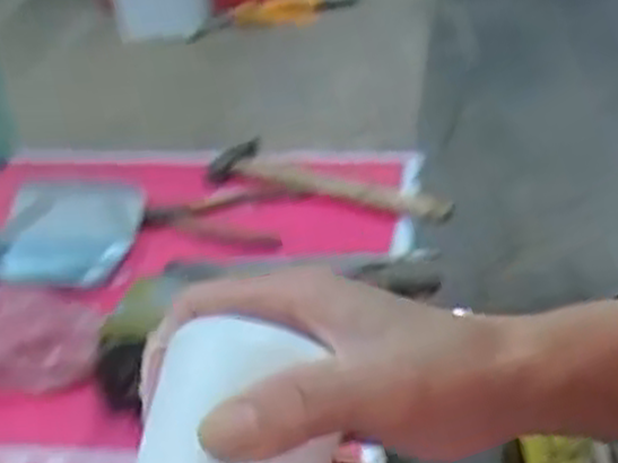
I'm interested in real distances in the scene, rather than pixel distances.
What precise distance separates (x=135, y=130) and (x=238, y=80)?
159 mm

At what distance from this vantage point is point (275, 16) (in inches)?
50.52

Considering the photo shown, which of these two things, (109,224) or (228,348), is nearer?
(228,348)

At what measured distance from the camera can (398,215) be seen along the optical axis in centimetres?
76.6

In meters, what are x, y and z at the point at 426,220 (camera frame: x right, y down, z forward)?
(0.100, -0.009, 0.740)

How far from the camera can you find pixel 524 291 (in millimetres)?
2104

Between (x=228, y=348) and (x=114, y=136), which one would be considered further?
(x=114, y=136)

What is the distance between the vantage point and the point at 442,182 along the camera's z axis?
176.7cm

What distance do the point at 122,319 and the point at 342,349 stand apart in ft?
1.06

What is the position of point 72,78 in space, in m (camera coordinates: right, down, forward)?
(-0.280, -0.182, 1.055)

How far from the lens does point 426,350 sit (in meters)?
0.28

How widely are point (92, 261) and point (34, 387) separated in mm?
138

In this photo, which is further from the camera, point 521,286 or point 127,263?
point 521,286

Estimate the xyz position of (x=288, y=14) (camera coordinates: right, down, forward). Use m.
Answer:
(-0.030, -0.320, 1.292)

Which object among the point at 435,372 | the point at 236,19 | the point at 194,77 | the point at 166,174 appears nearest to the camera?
the point at 435,372

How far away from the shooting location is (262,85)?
47.14 inches

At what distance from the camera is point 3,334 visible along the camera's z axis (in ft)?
2.10

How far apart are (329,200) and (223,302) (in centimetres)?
49.5

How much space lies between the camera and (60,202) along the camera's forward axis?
0.77 m

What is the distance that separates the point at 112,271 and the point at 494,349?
0.48 meters

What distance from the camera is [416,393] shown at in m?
0.27

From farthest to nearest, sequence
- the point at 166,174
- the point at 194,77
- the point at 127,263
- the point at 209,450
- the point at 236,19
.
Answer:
the point at 236,19 → the point at 194,77 → the point at 166,174 → the point at 127,263 → the point at 209,450

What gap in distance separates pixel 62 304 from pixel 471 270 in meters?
1.40
